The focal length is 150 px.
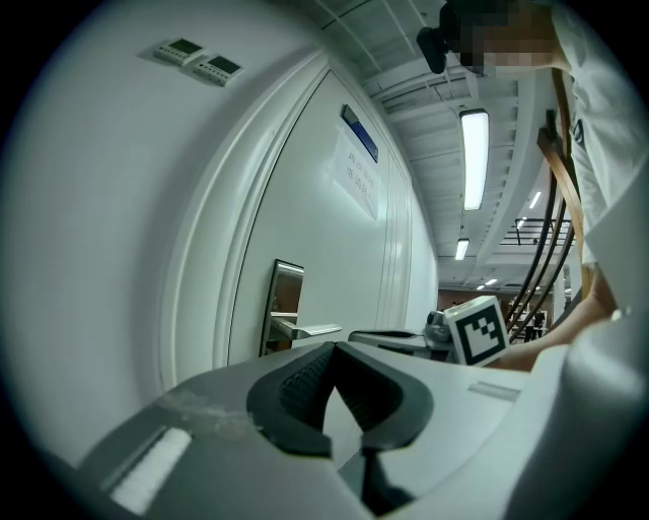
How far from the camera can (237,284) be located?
0.24 metres

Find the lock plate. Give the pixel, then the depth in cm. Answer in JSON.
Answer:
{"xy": [285, 304], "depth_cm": 29.4}

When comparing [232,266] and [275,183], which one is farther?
[275,183]

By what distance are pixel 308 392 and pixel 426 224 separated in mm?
2218

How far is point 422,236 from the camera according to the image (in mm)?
1467

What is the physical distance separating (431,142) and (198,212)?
1708 millimetres

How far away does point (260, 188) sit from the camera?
255 millimetres

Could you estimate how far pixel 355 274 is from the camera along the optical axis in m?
0.50

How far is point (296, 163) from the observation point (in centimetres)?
32.0

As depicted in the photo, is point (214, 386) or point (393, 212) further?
point (393, 212)

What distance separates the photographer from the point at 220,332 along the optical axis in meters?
0.20

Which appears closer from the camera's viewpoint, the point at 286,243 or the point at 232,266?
the point at 232,266

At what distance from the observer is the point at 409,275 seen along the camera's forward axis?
932 mm

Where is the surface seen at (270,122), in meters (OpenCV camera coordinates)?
(-0.113, -0.280, 0.236)

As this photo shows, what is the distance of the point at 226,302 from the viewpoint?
0.707ft

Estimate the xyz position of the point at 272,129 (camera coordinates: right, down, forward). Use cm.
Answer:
(-11.0, -26.8, 24.6)

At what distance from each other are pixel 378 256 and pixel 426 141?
1300mm

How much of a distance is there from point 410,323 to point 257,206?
1292 mm
